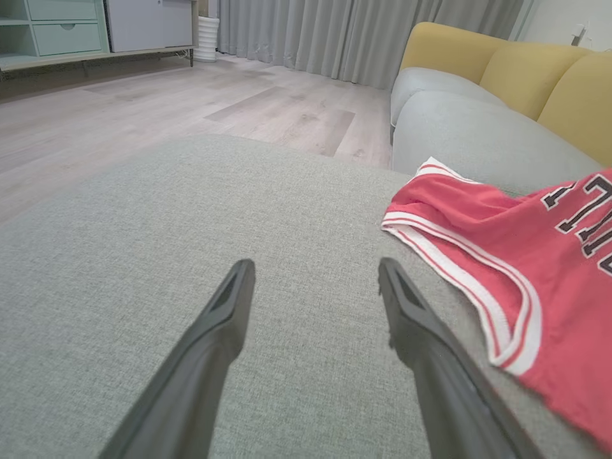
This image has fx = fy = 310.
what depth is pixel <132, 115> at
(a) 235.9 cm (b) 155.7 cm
(b) 155.7 cm

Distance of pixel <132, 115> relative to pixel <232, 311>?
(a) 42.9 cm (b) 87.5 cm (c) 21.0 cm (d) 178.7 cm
(d) 178.7 cm

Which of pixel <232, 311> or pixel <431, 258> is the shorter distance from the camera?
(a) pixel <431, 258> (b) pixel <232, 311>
(b) pixel <232, 311>

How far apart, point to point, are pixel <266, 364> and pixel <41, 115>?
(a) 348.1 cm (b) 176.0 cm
(b) 176.0 cm

